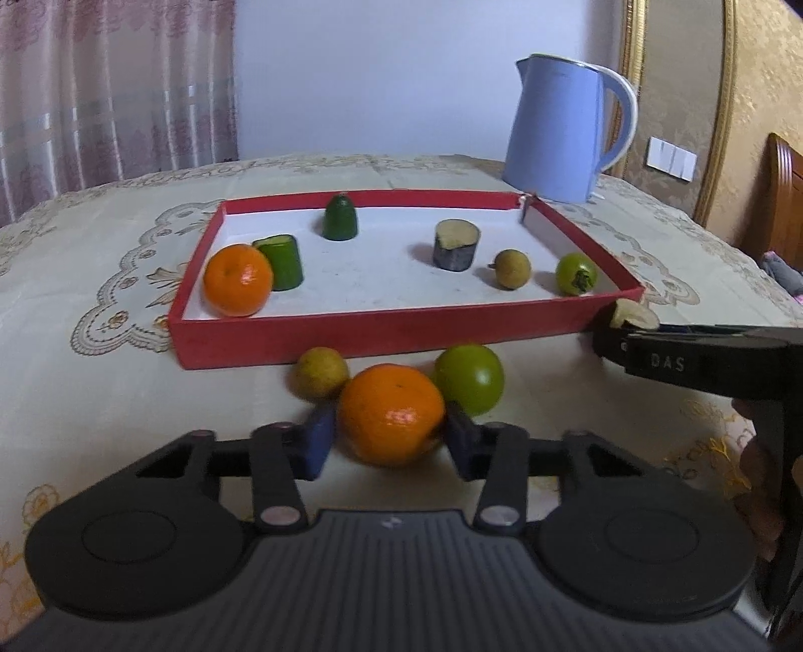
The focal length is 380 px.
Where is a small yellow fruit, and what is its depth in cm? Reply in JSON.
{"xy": [321, 374], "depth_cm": 16.5}
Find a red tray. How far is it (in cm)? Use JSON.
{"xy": [352, 339], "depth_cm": 19.1}
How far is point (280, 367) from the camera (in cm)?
19.1
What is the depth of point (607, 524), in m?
0.051
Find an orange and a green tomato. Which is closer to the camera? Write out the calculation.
Orange: at (392, 414), depth ≈ 12.7 cm
Green tomato: at (576, 274), depth ≈ 25.6 cm
Comparison: 12.7 < 25.6
Answer: orange
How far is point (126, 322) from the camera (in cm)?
20.9
